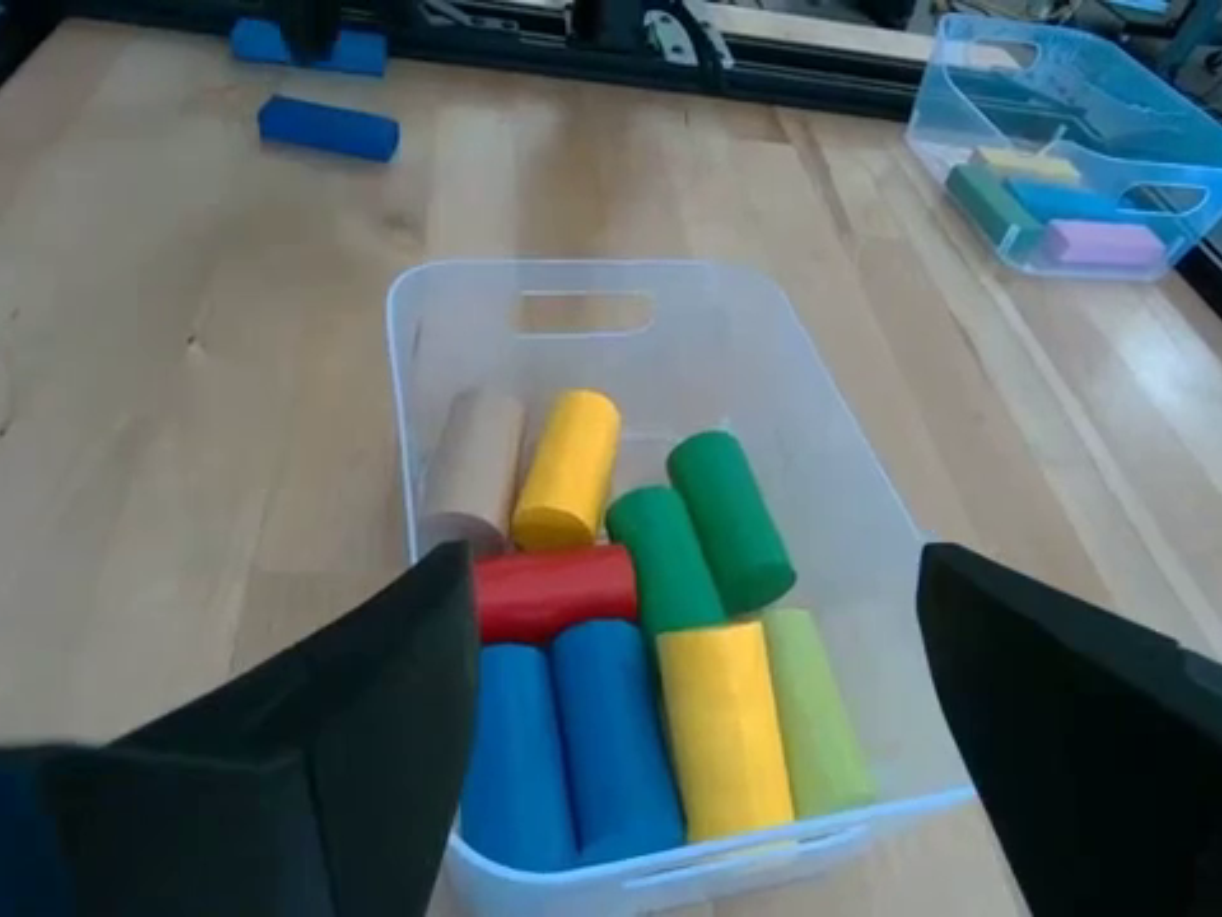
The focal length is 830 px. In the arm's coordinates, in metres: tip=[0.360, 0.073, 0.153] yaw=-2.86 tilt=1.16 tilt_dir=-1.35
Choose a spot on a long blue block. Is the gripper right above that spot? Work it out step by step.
Long blue block: pixel (515, 826)
Spot straight below the gripper: (612, 862)
Offset right in the picture ~ -0.022 m
Offset up in the picture ~ 0.019 m
Picture right, in the arm's axes = (cos(yaw), sin(yaw)) = (cos(-2.86), sin(-2.86)) = (-0.961, -0.278)
Picture up, in the arm's axes = (-sin(yaw), cos(yaw)) = (0.278, -0.961)
Move = offset right * picture right + offset up * picture up = -0.022 * (-0.961, -0.278) + 0.019 * (0.278, -0.961) = (0.026, -0.012) m
Target = tip + move = (0.360, 0.073) + (0.026, -0.012) = (0.386, 0.061) m
Length of the move = sqrt(0.026**2 + (-0.012)**2) = 0.029 m
Lined up (within 0.02 m)? 0.029 >= 0.02, so no
